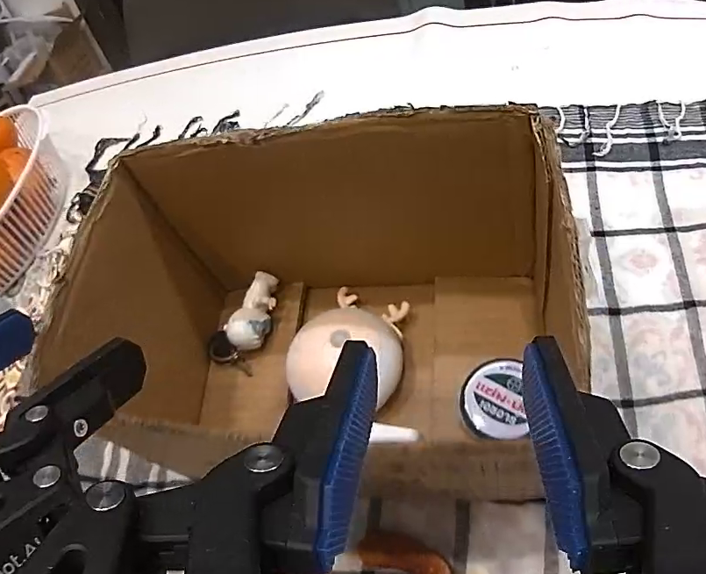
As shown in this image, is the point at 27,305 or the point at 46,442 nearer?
the point at 46,442

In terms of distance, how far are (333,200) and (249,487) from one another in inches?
8.98

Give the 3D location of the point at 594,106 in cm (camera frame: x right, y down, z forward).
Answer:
(19.8, -14.8, 39.7)

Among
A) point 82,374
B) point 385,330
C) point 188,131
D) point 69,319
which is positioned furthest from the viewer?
point 188,131

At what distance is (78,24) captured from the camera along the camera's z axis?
58.19 inches

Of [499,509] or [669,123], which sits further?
[669,123]

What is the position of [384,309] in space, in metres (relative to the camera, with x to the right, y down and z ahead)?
(0.020, 0.015, 0.350)

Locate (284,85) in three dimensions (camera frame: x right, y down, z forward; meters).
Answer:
(-0.075, -0.203, 0.526)

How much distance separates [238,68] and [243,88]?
45mm

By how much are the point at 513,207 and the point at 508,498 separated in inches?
6.18

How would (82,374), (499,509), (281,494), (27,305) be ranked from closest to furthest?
(281,494) < (82,374) < (499,509) < (27,305)

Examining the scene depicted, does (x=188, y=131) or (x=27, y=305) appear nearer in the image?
(x=27, y=305)

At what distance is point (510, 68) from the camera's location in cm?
45.2

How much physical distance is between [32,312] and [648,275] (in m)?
0.523

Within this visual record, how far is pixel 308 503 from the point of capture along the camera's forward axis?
0.243ft

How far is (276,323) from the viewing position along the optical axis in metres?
0.360

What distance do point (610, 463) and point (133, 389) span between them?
0.140 meters

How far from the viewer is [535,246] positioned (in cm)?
30.0

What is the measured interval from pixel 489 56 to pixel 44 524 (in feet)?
1.638

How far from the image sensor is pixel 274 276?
35.5 cm

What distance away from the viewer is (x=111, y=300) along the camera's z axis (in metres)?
0.274

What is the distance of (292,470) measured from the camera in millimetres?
79

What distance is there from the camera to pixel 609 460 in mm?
71
